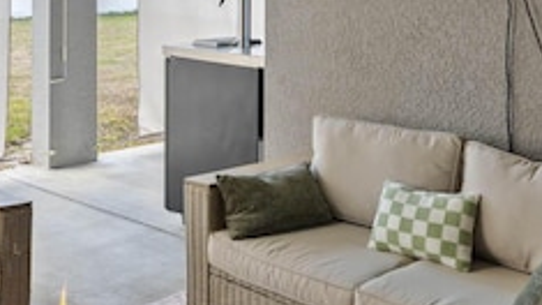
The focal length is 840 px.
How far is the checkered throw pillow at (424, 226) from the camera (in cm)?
286.3
